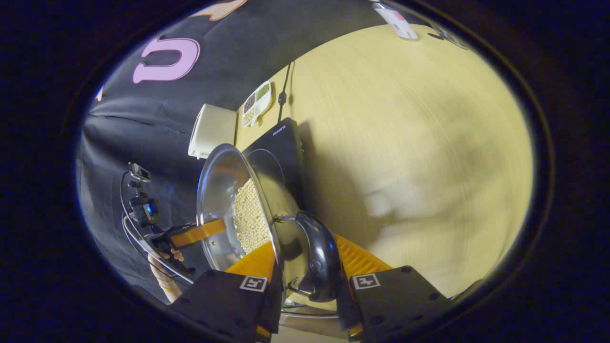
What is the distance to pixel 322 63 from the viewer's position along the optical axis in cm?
30.7

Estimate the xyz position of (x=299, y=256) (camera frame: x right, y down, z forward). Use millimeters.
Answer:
(-4, 77, 112)

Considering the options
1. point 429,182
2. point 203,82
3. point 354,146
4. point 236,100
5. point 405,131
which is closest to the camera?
point 429,182

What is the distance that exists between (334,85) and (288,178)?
241 mm

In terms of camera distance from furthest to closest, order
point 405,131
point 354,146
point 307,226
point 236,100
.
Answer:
1. point 236,100
2. point 354,146
3. point 405,131
4. point 307,226

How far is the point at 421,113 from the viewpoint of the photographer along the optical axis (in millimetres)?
162

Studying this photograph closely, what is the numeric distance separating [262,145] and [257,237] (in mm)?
204

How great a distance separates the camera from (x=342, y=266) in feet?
0.264

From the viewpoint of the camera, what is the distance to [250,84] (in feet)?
1.557

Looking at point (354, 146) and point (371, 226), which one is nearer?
point (371, 226)

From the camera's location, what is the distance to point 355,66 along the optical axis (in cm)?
24.1

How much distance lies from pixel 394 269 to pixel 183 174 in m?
1.020

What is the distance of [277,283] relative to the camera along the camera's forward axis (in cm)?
6.8

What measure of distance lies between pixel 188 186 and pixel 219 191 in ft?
2.268

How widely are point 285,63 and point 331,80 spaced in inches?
10.63

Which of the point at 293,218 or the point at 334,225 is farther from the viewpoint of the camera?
the point at 334,225

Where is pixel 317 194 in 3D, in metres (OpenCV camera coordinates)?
(0.021, 0.039, 0.270)

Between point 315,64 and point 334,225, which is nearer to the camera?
point 334,225

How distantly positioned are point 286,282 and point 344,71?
404mm

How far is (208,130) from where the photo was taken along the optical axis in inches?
17.48

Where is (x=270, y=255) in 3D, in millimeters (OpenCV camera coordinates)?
(-27, 70, 101)

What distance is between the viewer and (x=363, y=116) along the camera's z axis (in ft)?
0.745

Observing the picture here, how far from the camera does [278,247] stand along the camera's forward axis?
9.9 centimetres
